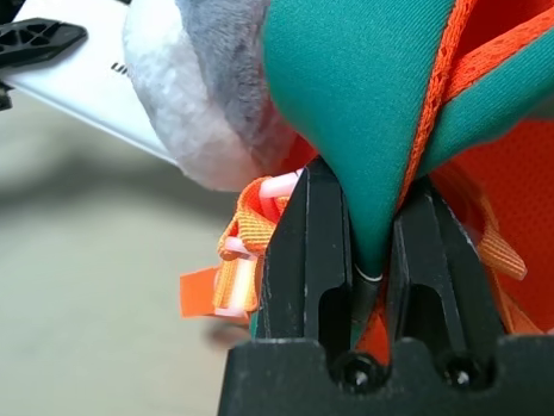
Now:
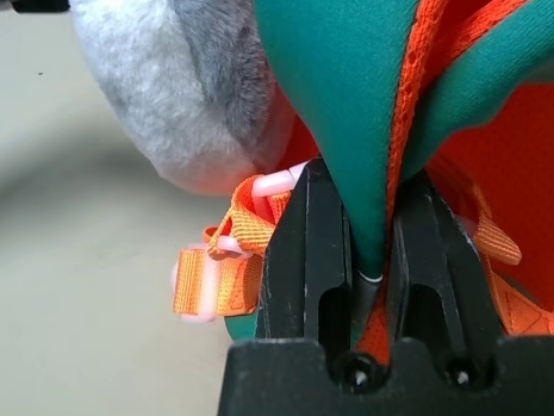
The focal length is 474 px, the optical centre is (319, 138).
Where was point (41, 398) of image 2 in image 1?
out of view
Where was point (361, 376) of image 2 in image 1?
on the gripper
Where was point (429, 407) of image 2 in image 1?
on the gripper
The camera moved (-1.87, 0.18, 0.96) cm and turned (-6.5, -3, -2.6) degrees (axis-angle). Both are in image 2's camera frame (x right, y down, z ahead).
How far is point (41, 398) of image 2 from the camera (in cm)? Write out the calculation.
Match in image 1: out of view, so can't triangulate
Estimated depth ≈ 23.7 cm
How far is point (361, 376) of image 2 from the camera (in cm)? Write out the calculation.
Match in image 1: it moves with the camera, so can't triangulate
Estimated depth ≈ 6.5 cm
